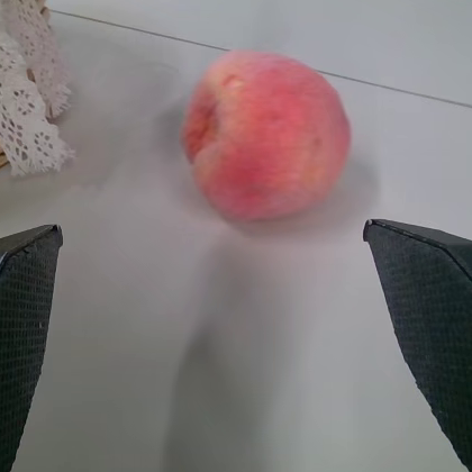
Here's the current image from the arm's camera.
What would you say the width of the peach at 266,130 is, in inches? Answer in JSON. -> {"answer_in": 2.5}
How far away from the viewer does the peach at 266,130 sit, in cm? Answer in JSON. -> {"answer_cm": 15.2}
